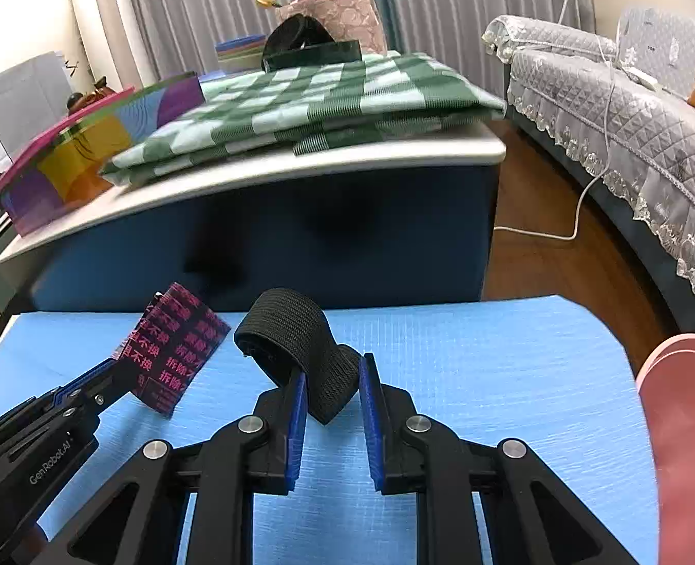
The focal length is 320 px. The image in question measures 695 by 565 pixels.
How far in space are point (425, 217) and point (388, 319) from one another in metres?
0.068

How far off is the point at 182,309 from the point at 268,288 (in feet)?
0.190

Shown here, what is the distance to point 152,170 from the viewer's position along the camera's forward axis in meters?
0.170

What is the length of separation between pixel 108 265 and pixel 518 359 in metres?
0.300

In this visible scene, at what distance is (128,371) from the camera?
0.469 ft

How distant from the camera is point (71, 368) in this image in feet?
0.661

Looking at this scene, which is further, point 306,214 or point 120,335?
point 120,335

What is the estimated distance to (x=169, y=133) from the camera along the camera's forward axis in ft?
0.601

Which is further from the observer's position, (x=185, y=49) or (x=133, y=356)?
(x=185, y=49)

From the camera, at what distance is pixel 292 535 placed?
11.0 cm

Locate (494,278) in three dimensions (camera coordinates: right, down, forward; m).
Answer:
(0.309, -0.010, 0.611)

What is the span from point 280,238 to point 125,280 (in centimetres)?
15.1

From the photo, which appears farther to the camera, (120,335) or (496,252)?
(496,252)

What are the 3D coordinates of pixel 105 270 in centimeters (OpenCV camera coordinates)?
(-20.1, -1.1, 20.6)

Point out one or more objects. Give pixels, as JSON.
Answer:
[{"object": "pink bin", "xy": [693, 466]}]

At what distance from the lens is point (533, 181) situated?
0.877 metres

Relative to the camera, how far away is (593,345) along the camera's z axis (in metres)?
0.150

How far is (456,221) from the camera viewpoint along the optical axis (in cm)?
15.4
